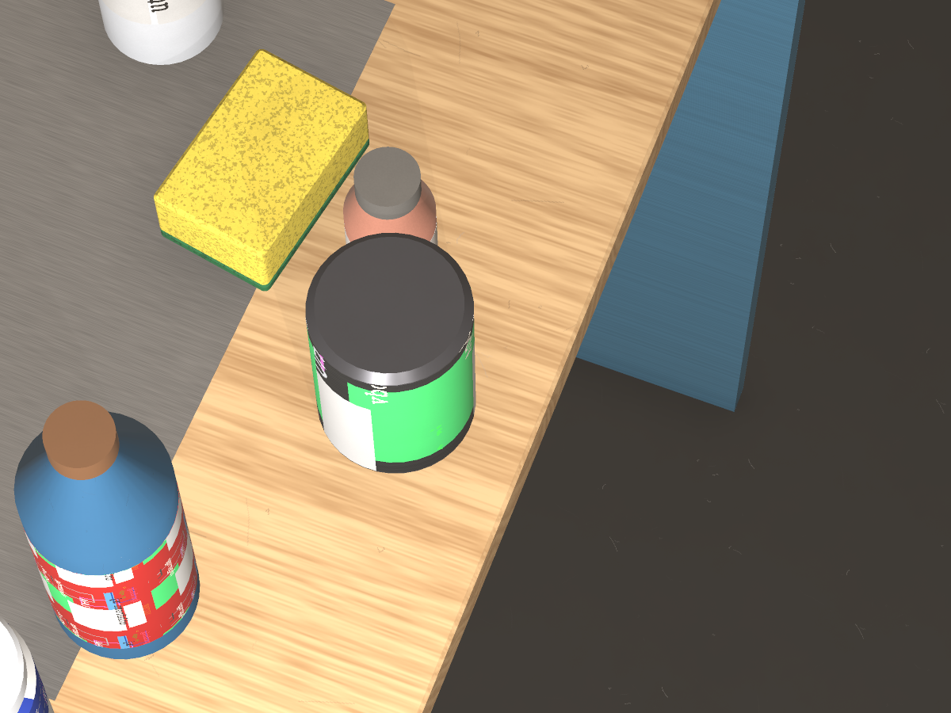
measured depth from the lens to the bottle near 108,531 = 5 feet.
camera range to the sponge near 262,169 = 5 feet.
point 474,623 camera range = 8 feet.
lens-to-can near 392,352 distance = 5 feet.
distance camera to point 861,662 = 8 feet.
